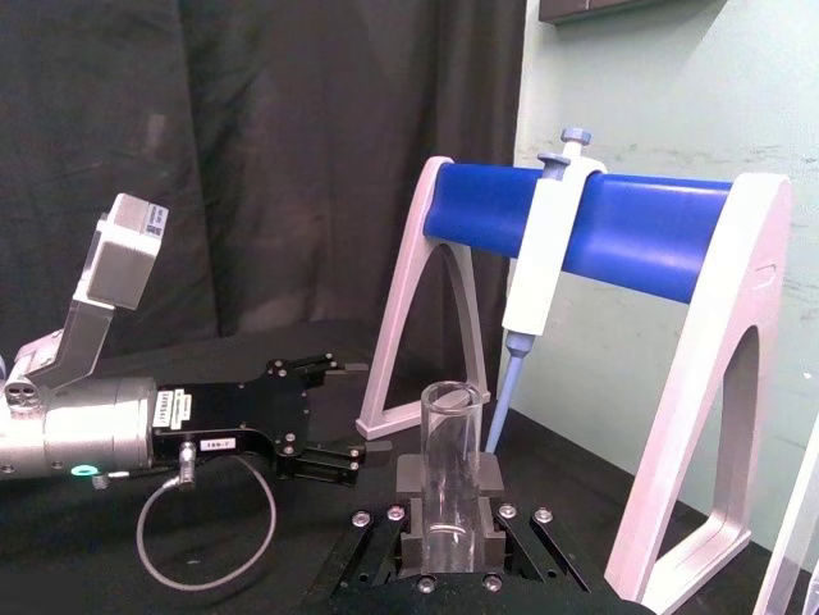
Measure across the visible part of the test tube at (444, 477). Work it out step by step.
Physical size ≈ 1.5 cm
Endpoints: (424, 477), (477, 477)
Apparent size = 477 - 424 = 53 px
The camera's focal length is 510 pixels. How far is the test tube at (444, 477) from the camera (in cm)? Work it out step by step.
Distance = focal length × physical size / apparent size = 510 × 1.5 / 53 = 14.4 cm
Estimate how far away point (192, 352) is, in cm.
69.5
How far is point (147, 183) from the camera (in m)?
0.634
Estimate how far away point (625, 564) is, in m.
0.288
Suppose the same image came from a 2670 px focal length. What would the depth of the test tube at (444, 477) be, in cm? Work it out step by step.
Distance = focal length × physical size / apparent size = 2670 × 1.5 / 53 = 75.6 cm
